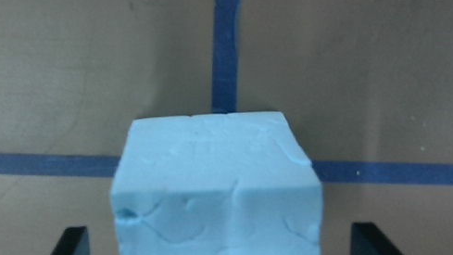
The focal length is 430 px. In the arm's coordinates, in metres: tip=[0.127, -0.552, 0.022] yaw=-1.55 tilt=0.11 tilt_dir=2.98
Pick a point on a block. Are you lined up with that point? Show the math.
Block: at (216, 204)
Where the gripper would land: (217, 234)
Offset right in the picture ≈ -0.002 m
Offset up in the picture ≈ 0.030 m
Picture right, in the arm's axes = (cos(yaw), sin(yaw)) = (cos(-1.55), sin(-1.55)) = (0.021, -1.000)
Picture up, in the arm's axes = (-sin(yaw), cos(yaw)) = (1.000, 0.021)
Move = offset right × picture right + offset up × picture up = -0.002 × (0.021, -1.000) + 0.030 × (1.000, 0.021) = (0.030, 0.003) m
Target = tip + move = (0.127, -0.552) + (0.030, 0.003) = (0.157, -0.549) m
Distance to move = √(0.030² + 0.003²) = 0.030 m
Lined up (within 0.02 m)? 0.030 ≥ 0.02, so no
